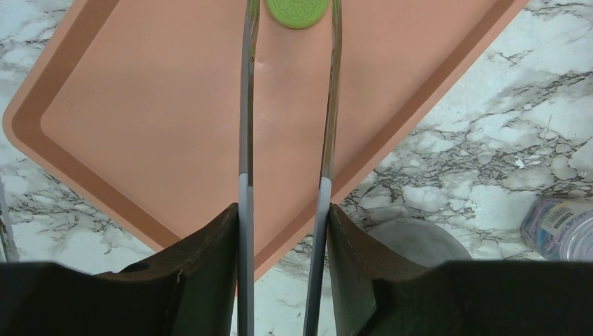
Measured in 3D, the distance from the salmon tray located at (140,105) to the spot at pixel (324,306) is 24.3 centimeters.
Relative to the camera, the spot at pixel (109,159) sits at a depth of 25.0 centimeters.
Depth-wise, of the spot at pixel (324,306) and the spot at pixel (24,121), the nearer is the spot at pixel (24,121).
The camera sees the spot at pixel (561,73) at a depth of 23.6 centimeters.
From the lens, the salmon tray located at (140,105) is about 23.8 centimeters away.
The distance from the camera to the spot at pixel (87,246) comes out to 28.6 centimeters.
